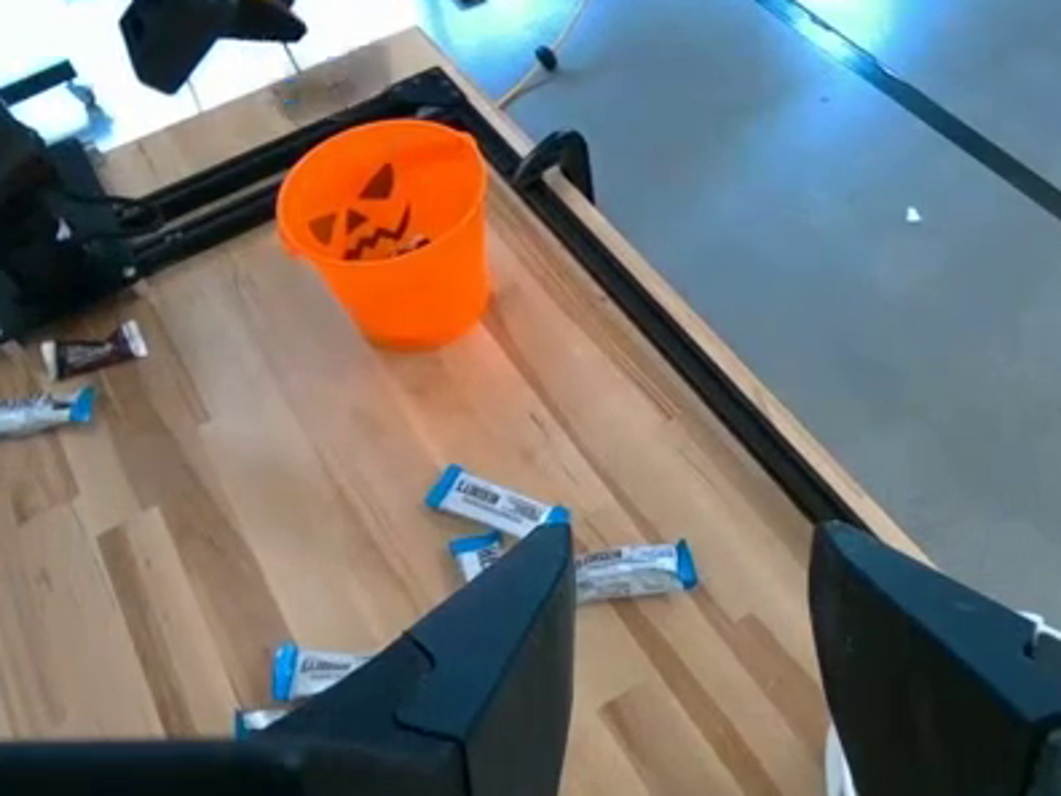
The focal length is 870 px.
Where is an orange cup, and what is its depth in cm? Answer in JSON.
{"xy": [381, 194], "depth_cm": 68.4}
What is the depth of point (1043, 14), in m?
2.334
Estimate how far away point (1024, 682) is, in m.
0.066
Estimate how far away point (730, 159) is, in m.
2.063
